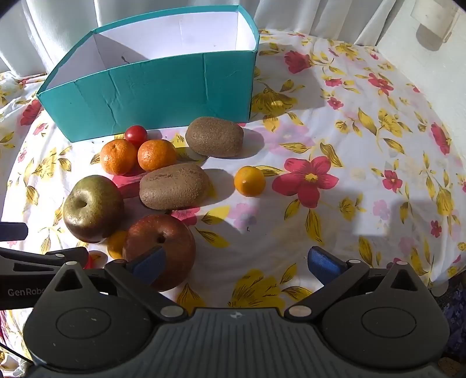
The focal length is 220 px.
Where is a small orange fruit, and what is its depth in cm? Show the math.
Position in the image: (250, 179)
Endpoints: (234, 181), (265, 181)
Size in pixels = 265 - 234 = 31 px
Physical size ~ 3.2 cm
Depth = focal length * physical size / size in pixels = 220 * 3.2 / 31 = 22.7 cm
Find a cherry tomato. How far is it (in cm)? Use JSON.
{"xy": [136, 134], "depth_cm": 24.1}
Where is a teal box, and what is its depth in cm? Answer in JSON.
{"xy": [170, 67], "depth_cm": 18.6}
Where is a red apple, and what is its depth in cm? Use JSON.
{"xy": [164, 230], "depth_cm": 17.1}
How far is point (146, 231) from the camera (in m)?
0.166
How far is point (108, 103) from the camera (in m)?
0.211
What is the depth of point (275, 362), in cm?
3.6
